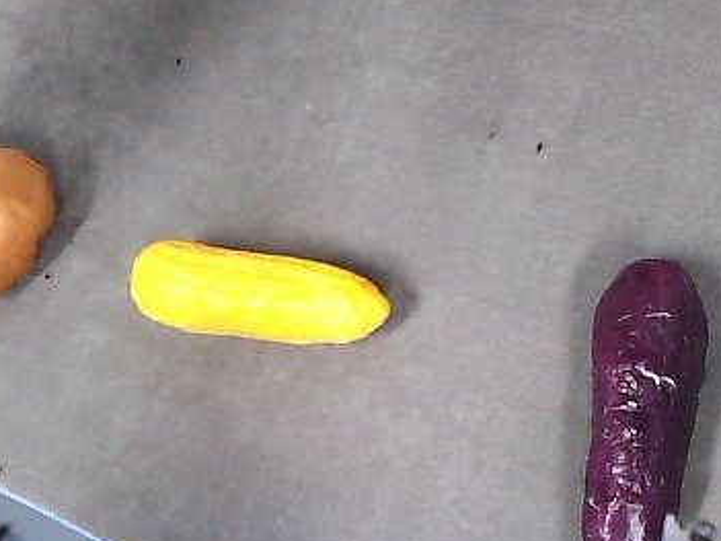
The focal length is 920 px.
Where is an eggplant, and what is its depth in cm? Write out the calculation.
Location: (639, 435)
Edges: (585, 469), (683, 475)
Size in pixels = √((683 − 585)² + (475 − 469)²) = 98 px
Physical size ≈ 3.6 cm
Depth = focal length × physical size ÷ size in pixels = 920 × 3.6 ÷ 98 = 33.8 cm
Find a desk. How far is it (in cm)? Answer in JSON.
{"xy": [401, 87], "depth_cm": 46.1}
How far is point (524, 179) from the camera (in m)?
0.428
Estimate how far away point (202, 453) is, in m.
0.463
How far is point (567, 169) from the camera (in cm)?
42.2
